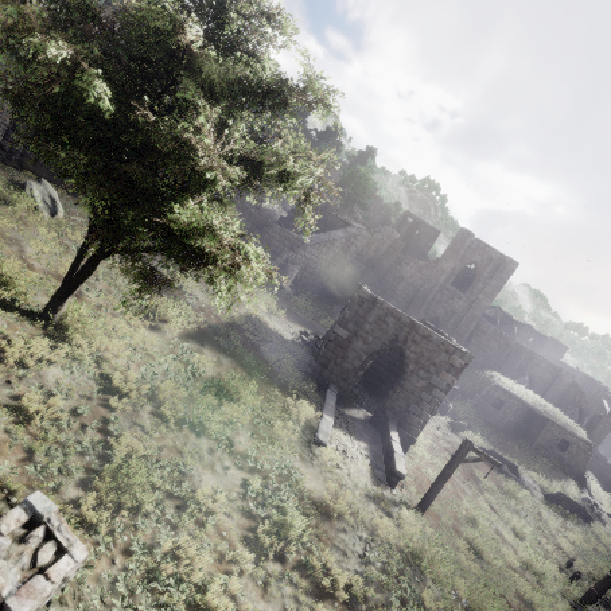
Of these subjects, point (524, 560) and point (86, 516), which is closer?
point (86, 516)

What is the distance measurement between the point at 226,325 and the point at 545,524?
67.4 ft

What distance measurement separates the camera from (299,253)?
33.1 meters

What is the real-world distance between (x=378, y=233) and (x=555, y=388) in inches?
839

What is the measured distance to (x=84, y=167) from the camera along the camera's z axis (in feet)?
29.6

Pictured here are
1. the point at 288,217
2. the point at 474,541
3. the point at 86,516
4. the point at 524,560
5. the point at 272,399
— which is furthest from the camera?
the point at 288,217

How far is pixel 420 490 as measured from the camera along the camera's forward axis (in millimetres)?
18309

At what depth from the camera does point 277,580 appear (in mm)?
9609

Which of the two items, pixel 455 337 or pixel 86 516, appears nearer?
pixel 86 516

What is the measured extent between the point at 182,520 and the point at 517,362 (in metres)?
36.9

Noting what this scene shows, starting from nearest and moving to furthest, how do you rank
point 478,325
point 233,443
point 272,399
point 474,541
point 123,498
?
1. point 123,498
2. point 233,443
3. point 272,399
4. point 474,541
5. point 478,325

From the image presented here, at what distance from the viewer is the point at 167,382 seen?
12991 millimetres

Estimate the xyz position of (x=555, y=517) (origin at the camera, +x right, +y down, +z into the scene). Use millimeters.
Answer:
(14173, 11992, 24110)

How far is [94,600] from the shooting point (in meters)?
6.94

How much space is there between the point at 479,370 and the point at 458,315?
5.52 meters

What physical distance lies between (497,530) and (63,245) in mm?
22406

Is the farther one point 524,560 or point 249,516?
point 524,560

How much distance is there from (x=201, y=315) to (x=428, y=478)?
1273cm

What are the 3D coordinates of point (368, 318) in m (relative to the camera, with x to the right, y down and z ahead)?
(2.92, 0.58, 19.80)

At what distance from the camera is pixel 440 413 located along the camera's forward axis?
28743 mm

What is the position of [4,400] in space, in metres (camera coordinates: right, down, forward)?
(-6.15, 1.94, 8.98)

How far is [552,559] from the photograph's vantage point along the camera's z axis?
19.0m

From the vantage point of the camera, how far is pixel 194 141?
26.8 feet
